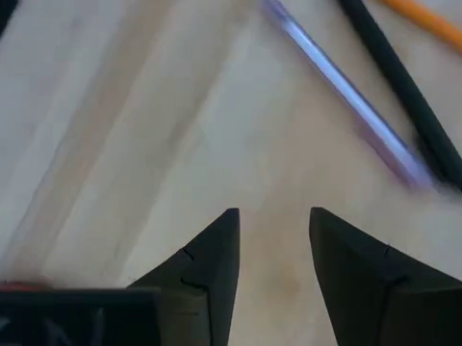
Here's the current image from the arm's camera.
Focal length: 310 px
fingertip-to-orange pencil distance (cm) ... 15
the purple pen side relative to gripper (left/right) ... right
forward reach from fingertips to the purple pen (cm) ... 6
